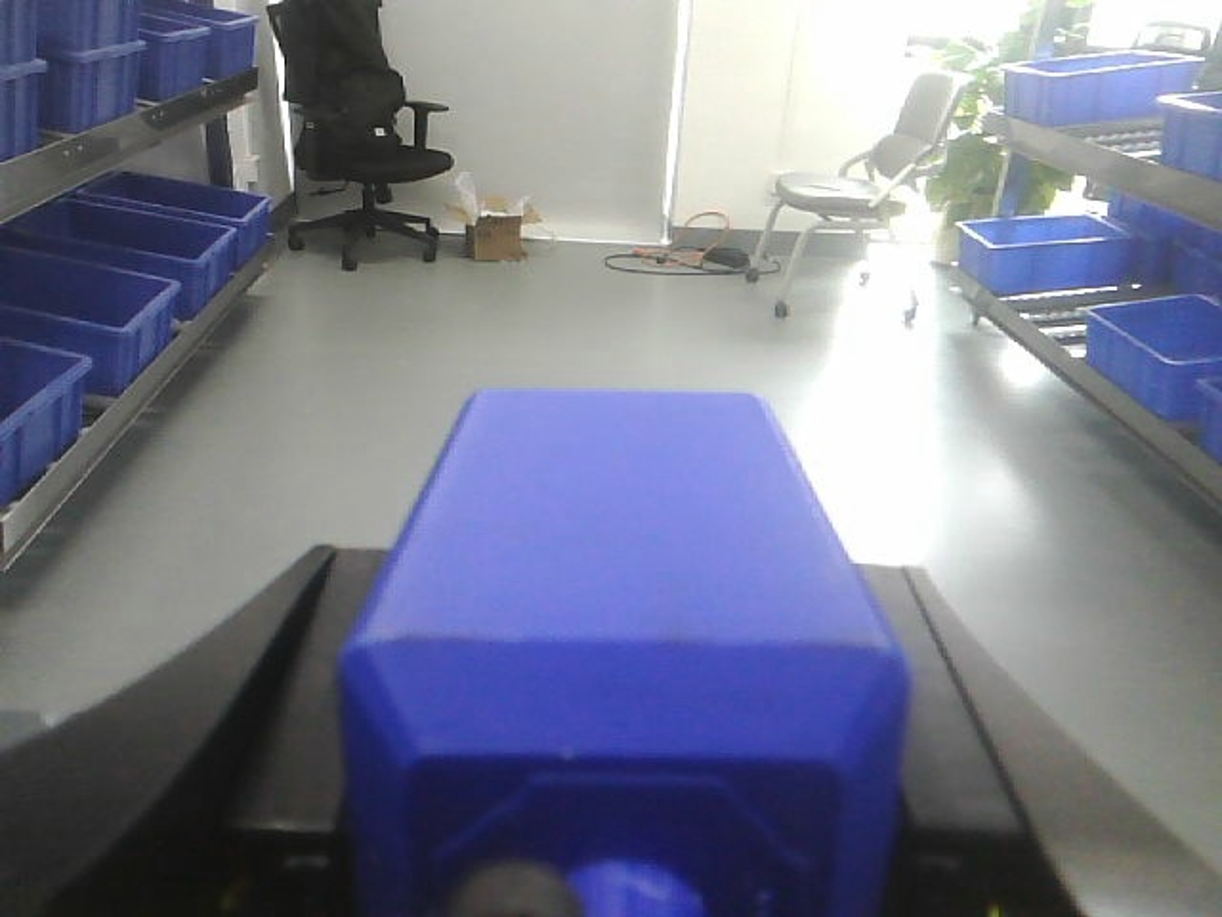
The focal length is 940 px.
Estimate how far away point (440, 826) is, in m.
0.065
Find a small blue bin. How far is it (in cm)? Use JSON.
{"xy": [1152, 344], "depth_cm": 236.9}
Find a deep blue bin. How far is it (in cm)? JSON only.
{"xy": [621, 654], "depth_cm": 7.1}
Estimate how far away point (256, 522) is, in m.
1.956
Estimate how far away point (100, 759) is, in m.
0.068
